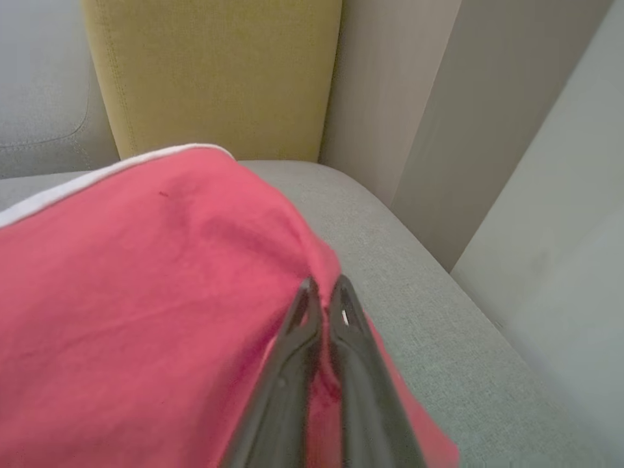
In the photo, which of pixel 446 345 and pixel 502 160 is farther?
pixel 502 160

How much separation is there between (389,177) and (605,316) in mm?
340

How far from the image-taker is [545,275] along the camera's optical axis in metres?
0.471

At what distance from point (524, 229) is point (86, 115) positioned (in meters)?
0.703

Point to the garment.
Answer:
(101, 293)

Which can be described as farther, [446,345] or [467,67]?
[467,67]

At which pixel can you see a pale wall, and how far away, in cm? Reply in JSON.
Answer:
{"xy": [620, 195], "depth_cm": 38.0}

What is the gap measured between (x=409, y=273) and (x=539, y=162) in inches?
13.09

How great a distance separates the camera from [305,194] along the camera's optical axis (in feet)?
1.209

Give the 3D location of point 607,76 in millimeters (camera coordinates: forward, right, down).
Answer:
(385, 365, -196)

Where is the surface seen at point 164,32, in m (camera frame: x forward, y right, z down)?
(0.360, -0.159, -0.217)

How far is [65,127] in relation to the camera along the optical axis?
18.19 inches

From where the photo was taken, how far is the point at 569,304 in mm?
439

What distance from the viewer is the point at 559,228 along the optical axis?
44.9 cm

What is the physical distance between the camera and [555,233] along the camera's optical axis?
1.490 feet

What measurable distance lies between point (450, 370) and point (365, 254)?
126 mm

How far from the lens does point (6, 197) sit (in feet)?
0.928

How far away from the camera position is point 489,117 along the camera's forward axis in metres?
0.408

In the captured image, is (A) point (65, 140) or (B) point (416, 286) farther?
(A) point (65, 140)
